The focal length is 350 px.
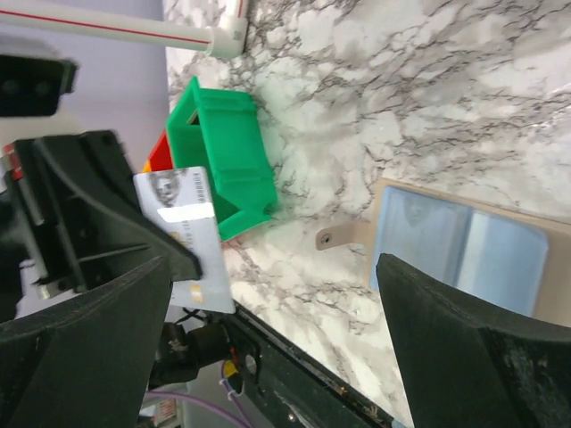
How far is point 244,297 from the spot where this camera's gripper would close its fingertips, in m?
0.41

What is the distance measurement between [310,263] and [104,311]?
0.31m

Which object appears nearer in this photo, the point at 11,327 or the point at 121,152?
the point at 11,327

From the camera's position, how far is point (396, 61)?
27.3 cm

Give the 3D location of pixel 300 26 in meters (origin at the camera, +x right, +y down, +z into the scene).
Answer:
(0.013, -0.196, 0.359)

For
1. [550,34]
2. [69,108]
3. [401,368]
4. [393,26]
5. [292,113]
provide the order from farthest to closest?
1. [69,108]
2. [292,113]
3. [393,26]
4. [550,34]
5. [401,368]

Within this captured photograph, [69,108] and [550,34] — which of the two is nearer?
[550,34]

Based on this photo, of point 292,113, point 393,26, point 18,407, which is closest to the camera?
point 18,407

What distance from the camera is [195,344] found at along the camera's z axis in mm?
555

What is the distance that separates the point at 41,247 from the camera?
21.1 cm

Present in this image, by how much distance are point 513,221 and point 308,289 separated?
0.780 ft

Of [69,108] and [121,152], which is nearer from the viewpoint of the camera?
[121,152]

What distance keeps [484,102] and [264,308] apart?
0.38 meters

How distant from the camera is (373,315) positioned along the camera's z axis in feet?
1.07

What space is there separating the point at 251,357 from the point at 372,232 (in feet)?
1.07

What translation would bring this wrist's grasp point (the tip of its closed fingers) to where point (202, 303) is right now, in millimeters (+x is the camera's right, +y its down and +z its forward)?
(-45, 32, 58)

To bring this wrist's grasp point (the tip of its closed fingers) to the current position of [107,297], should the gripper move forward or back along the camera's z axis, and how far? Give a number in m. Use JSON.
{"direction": "back", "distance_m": 0.052}

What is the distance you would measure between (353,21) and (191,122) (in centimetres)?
27.2

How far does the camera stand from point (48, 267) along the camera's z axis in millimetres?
213

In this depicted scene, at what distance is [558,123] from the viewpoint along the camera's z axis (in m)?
0.20

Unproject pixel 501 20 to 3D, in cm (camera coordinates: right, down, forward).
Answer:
(13.0, -11.9, 21.1)

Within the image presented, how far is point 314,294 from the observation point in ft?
1.30

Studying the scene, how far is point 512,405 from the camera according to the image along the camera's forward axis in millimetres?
63

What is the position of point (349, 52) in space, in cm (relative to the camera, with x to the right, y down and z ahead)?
(5.5, -14.6, 31.0)

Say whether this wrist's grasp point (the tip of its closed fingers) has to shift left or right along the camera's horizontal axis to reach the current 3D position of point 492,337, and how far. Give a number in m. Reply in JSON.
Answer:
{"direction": "right", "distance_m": 0.044}

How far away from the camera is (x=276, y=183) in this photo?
43.1cm

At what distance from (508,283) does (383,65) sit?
0.19 metres
